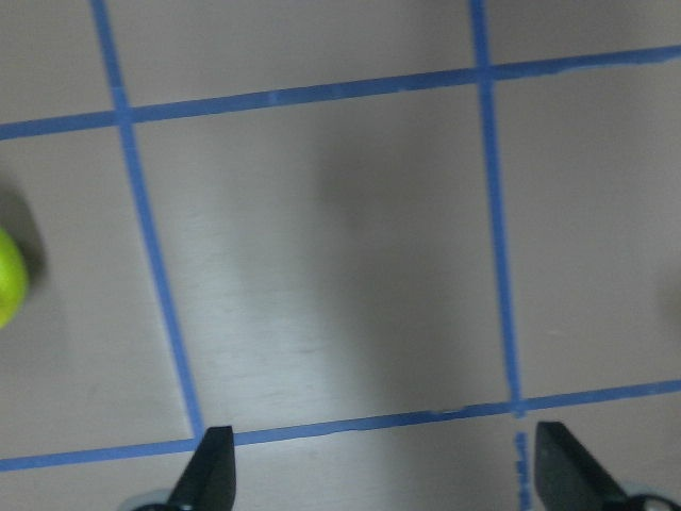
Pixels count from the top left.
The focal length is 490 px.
Going by depth from the camera, is pixel (617, 410) the nearer one relative to pixel (480, 29)? Answer: no
Now find how far pixel (480, 29) is from pixel (163, 159). Round it. Answer: approx. 22 cm
Distance from pixel (69, 494) to pixel (642, 210)? Round it. Answer: approx. 47 cm
Estimate the camera's range to pixel (330, 230). Round it. Answer: approx. 34 cm
please estimate depth for pixel (69, 494)
Round it. Answer: approx. 38 cm
Compute the depth of pixel (286, 329) in camera coordinates. Round it. Answer: approx. 36 cm
Along the viewing direction, how far away is pixel (642, 210)? Round it. Answer: approx. 35 cm
Find the real distance, not the image one, between pixel (617, 410) and pixel (330, 230). Round it. Answer: approx. 26 cm
